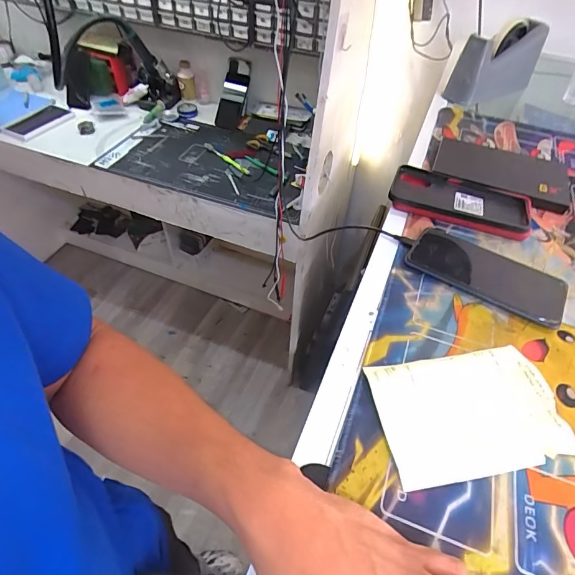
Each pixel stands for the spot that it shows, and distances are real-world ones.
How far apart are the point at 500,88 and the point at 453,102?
3.44 inches

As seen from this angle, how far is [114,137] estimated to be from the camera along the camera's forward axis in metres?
1.064

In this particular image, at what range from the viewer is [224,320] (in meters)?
1.661

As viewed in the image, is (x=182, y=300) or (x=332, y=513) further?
(x=182, y=300)

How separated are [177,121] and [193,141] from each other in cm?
9.7

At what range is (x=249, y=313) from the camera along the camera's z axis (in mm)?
1667

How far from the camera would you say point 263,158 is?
1.023m

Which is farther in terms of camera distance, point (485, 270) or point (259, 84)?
point (259, 84)

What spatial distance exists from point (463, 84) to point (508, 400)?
56.1 centimetres

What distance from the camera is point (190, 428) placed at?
0.942 feet

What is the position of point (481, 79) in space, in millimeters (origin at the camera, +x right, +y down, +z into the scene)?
(328, -351, 659)

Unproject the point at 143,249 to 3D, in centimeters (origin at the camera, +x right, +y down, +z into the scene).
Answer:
(-60.9, -16.1, 166.0)

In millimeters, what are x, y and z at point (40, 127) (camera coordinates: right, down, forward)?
(-676, -438, 1076)

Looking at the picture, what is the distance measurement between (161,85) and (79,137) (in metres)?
0.269

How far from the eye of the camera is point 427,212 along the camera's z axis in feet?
1.568

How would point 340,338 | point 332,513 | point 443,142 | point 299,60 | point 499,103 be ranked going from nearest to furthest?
point 332,513 → point 340,338 → point 443,142 → point 499,103 → point 299,60

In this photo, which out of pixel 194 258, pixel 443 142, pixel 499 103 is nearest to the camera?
pixel 443 142

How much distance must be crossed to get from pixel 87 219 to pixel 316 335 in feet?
3.814

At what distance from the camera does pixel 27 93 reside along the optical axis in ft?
3.670

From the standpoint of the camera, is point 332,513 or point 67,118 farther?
point 67,118

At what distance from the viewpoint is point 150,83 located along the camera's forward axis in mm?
1092

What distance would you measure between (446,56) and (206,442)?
987 mm

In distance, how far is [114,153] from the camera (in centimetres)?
99.9
